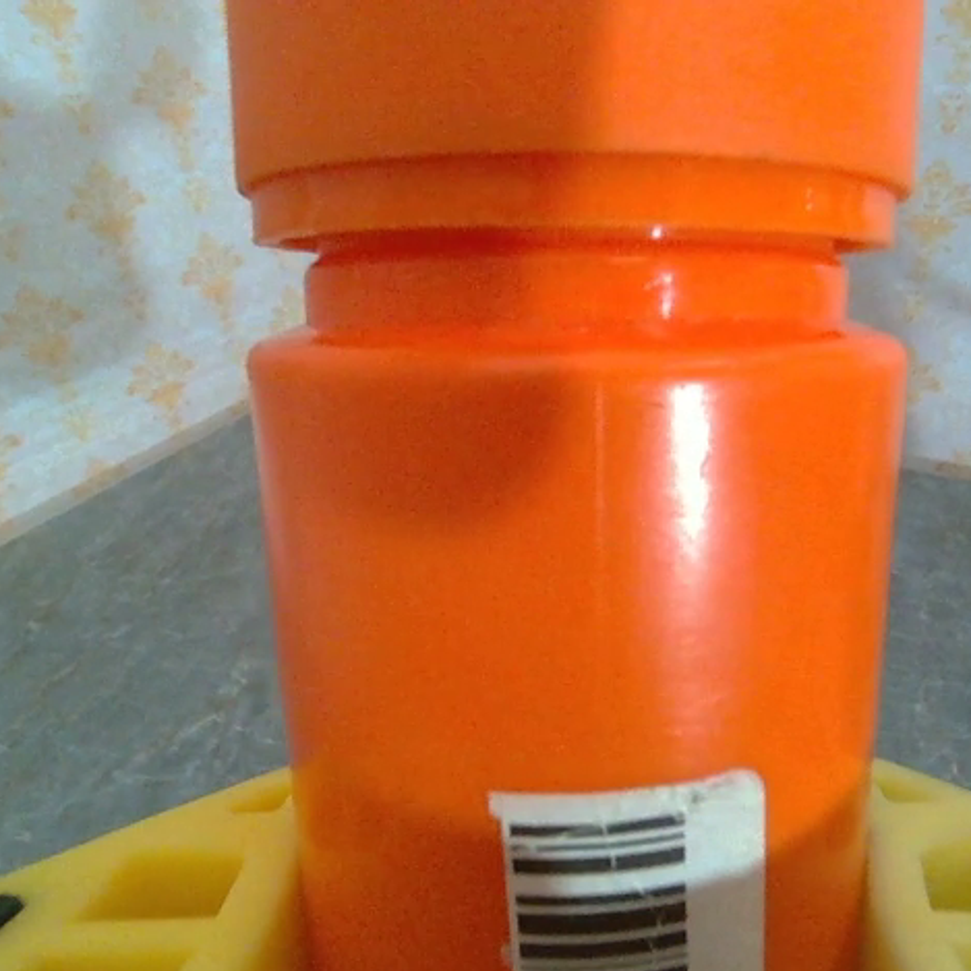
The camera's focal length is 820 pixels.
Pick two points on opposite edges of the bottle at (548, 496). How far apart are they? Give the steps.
Actual size ≈ 4.5 cm
Edge pixels: (263, 496), (893, 496)
Size in the image = 893 − 263 = 630 px
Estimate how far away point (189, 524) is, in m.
0.500
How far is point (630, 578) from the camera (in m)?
0.049
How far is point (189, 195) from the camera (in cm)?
59.7
